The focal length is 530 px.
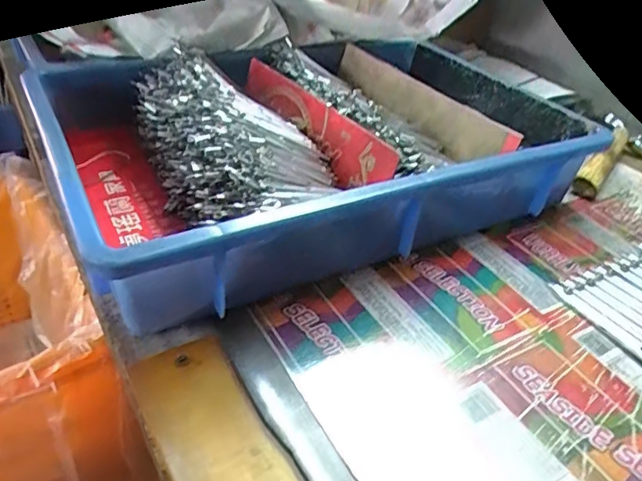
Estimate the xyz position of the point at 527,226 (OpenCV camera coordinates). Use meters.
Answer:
(0.181, -0.012, 0.464)

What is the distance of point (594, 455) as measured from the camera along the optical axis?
29.1 cm

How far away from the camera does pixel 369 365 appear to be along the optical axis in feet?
1.068

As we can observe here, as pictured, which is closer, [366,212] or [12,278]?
[366,212]

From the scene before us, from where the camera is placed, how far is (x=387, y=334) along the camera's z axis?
34.8cm

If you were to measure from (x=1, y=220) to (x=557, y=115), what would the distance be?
62.8 centimetres

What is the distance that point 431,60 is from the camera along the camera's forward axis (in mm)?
598

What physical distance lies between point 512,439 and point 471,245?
0.177 meters

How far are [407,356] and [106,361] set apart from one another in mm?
296

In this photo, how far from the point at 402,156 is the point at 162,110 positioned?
201 mm

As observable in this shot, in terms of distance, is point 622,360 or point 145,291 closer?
point 145,291

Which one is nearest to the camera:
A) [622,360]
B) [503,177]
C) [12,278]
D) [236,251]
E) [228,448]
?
[228,448]

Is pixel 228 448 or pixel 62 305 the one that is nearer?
pixel 228 448

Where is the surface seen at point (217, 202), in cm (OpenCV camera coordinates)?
(-7.3, -2.6, 36.9)

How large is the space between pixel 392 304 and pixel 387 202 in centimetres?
7.2

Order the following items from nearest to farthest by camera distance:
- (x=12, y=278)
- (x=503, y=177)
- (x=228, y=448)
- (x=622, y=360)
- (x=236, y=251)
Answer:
(x=228, y=448)
(x=236, y=251)
(x=622, y=360)
(x=503, y=177)
(x=12, y=278)

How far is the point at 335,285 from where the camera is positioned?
15.02 inches

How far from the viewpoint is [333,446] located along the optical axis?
27.9 cm

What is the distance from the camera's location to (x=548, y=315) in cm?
37.7

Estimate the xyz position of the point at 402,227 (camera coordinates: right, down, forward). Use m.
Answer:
(0.058, -0.009, 0.381)

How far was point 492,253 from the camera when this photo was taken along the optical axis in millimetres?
426

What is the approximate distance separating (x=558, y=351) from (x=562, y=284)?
74 mm

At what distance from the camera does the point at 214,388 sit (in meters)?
0.301
